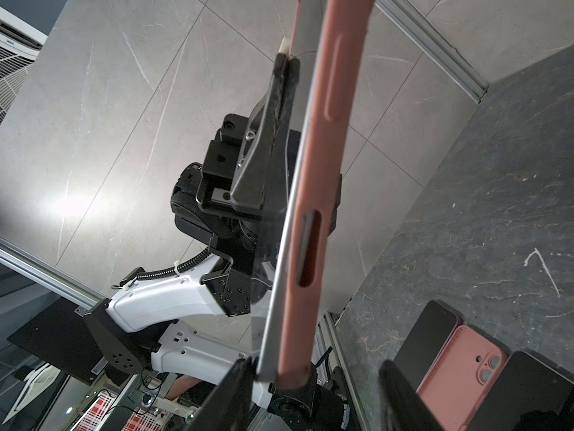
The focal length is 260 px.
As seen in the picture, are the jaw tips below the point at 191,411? No.
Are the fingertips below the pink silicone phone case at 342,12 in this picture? Yes.
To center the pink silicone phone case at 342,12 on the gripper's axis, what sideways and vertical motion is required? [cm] Move the gripper 0.7 centimetres right and 10.1 centimetres up.
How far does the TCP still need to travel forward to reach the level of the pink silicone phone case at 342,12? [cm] About 0.6 centimetres, forward only.
